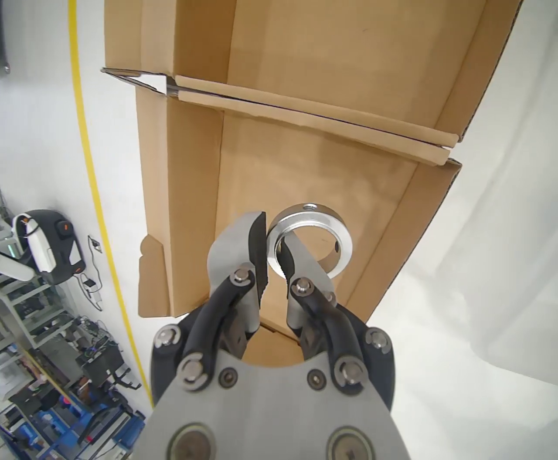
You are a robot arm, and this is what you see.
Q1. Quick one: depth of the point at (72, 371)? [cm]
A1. Somewhere near 259.7 cm.

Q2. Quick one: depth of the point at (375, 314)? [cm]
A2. Somewhere near 24.9 cm.

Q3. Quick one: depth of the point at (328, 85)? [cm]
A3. Somewhere near 18.0 cm.

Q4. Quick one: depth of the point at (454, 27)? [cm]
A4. Somewhere near 13.1 cm.

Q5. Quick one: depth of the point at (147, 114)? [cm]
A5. Somewhere near 34.4 cm.

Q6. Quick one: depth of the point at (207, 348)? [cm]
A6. Somewhere near 6.5 cm.

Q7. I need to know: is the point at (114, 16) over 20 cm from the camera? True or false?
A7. True

